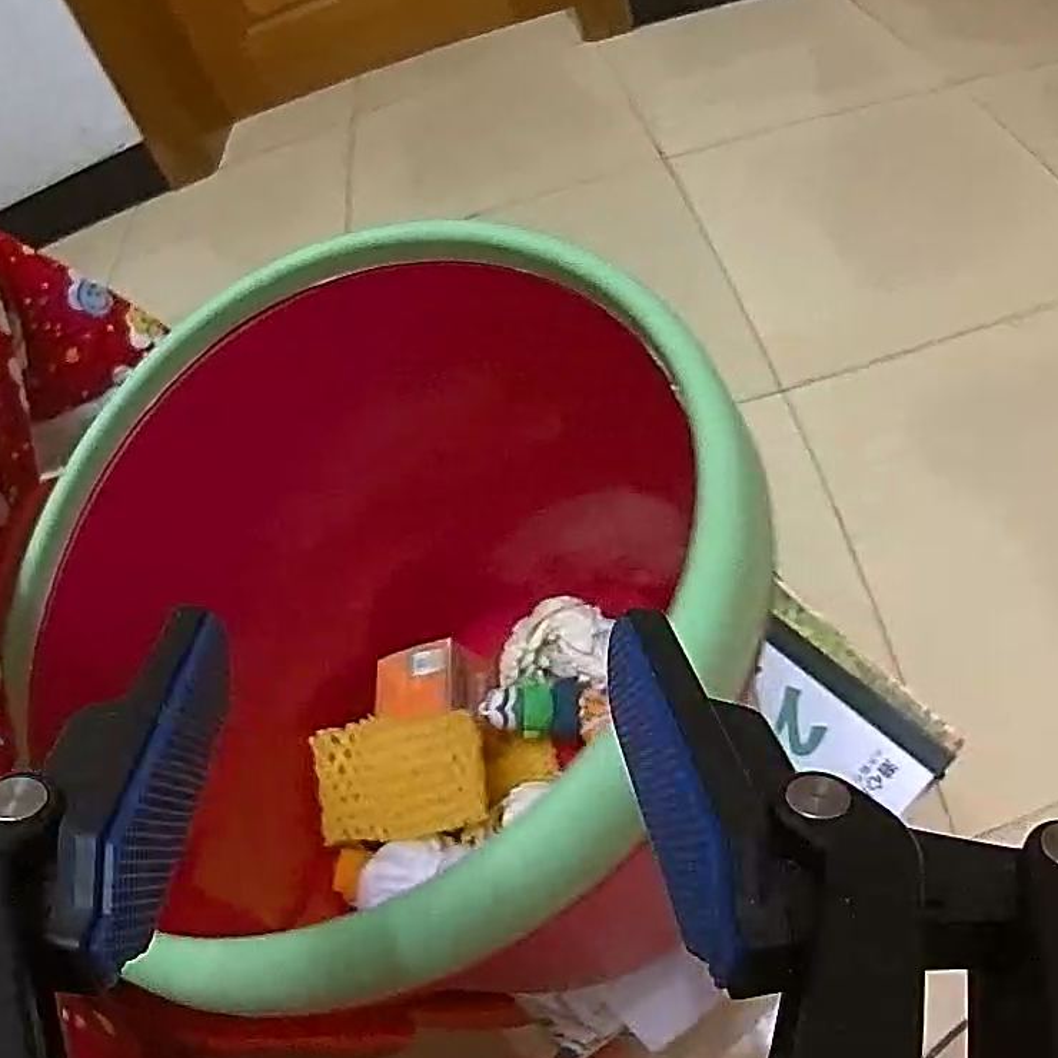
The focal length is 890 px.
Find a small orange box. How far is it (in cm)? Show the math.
Pixel: (426, 681)
Edge pixels: (376, 683), (487, 671)
Apparent size = sqrt((487 - 376)^2 + (683 - 671)^2) = 112 px
True size ≈ 5.2 cm
Depth = focal length * true size / apparent size = 890 * 5.2 / 112 = 41.3 cm
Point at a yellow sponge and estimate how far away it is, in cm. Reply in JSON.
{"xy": [393, 778], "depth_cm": 36.3}
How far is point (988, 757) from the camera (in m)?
0.546
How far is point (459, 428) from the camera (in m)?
0.340
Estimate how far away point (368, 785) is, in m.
0.363
